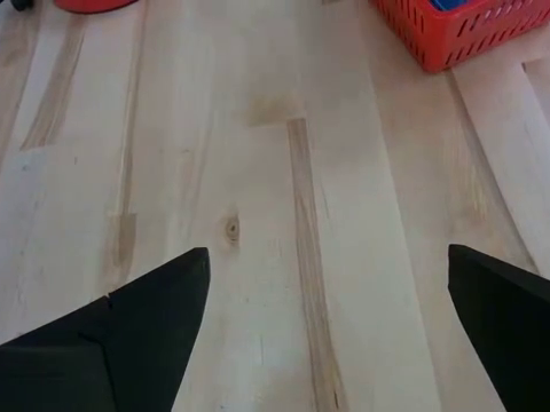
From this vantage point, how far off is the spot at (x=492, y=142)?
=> 0.195 meters
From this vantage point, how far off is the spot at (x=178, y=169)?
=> 0.239 meters
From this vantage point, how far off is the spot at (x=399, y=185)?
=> 0.199 meters
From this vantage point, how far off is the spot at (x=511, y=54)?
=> 0.214 meters
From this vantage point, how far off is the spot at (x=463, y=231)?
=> 0.181 meters
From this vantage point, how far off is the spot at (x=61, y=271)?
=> 0.230 meters
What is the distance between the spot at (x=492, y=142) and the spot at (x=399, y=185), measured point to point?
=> 0.056 meters
